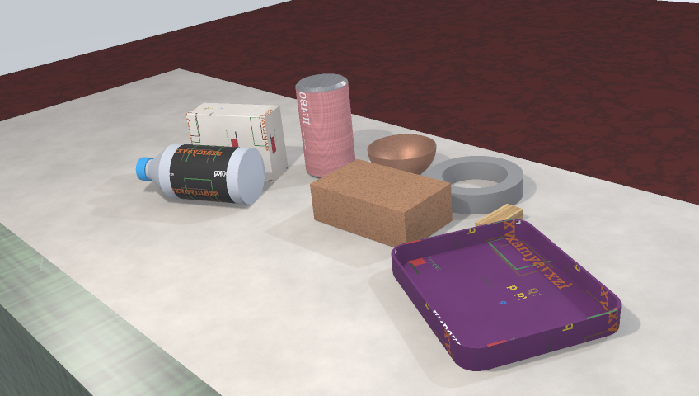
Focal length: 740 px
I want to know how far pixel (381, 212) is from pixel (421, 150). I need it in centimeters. approx. 21.6 cm
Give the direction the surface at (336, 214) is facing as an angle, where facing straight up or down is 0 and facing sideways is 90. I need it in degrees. approx. 90 deg
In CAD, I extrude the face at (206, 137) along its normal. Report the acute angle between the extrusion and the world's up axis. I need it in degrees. approx. 90 deg
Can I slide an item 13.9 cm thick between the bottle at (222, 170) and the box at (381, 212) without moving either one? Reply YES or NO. NO
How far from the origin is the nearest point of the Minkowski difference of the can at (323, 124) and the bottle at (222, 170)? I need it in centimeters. approx. 5.9 cm
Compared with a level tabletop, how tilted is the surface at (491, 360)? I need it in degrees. approx. 90 deg
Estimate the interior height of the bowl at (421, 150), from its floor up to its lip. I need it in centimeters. approx. 3.0 cm
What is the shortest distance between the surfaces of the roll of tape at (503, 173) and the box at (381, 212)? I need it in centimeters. approx. 1.7 cm
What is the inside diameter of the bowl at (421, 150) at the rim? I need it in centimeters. approx. 8.4 cm
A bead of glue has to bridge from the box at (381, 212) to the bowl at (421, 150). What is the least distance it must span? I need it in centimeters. approx. 3.1 cm
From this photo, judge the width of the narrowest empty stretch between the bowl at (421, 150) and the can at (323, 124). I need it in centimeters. approx. 2.2 cm
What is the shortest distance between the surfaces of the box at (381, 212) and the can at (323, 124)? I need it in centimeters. approx. 5.7 cm
